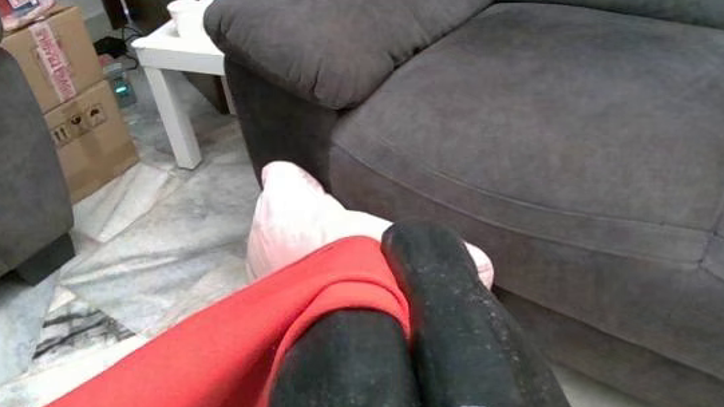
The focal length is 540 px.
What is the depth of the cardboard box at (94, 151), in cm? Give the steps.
Real size ≈ 21.2 cm
Edges: (73, 99), (106, 181)
Size in pixels = √((106 − 73)² + (181 − 99)²) = 88 px
Distance = focal length × real size ÷ size in pixels = 540 × 21.2 ÷ 88 = 130.1 cm
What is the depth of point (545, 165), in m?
0.653
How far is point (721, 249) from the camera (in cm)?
56.8
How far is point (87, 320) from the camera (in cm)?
109.0
